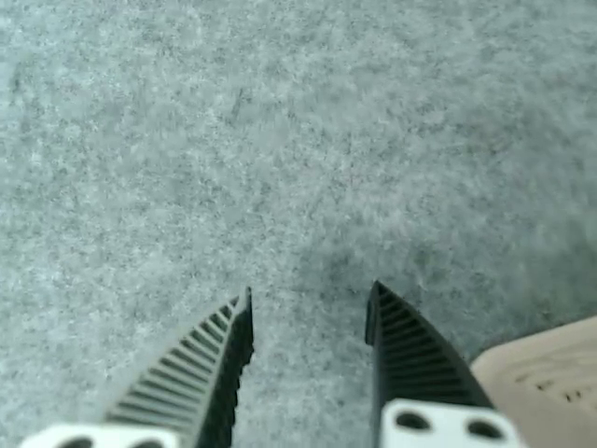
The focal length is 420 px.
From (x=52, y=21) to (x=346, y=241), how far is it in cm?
15.1

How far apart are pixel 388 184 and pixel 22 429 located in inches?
6.76

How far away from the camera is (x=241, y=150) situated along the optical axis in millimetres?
168

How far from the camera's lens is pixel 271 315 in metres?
0.164

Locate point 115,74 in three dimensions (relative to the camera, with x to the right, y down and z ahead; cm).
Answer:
(-7.1, -5.9, 17.2)

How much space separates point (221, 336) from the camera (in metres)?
0.103

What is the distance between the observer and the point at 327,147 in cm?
16.7

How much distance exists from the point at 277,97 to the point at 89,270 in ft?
0.330

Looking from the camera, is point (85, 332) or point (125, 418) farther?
point (85, 332)

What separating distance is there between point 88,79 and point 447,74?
143 mm

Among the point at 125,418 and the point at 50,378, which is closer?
the point at 125,418

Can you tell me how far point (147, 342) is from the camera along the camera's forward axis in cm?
16.5

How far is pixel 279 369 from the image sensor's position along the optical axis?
0.164 metres

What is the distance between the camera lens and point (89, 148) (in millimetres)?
170

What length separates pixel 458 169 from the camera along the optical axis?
6.48 inches

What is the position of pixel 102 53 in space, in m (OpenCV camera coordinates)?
(-0.076, -0.068, 0.173)

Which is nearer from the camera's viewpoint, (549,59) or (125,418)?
(125,418)

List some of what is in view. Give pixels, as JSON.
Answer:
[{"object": "basket", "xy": [549, 365]}]
